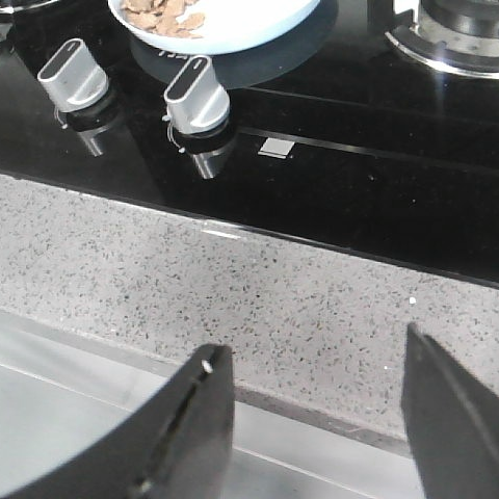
Question: how about the stove knob at pixel column 72, row 77, up or down from the gripper axis in the gripper cam?
Answer: Head up to aim at the stove knob at pixel column 72, row 77.

Question: How far away from the fingertips is the plate at pixel column 238, row 25 in cm?
Answer: About 35.0 centimetres straight-line.

Question: Would moving the gripper 20 centimetres in its pointing direction leave it still before the stove knob at pixel column 72, row 77? Yes or no?
Answer: Yes.

Question: Does the stove knob at pixel column 72, row 77 sit on the left-hand side of the gripper in this picture? Yes or no?
Answer: Yes.

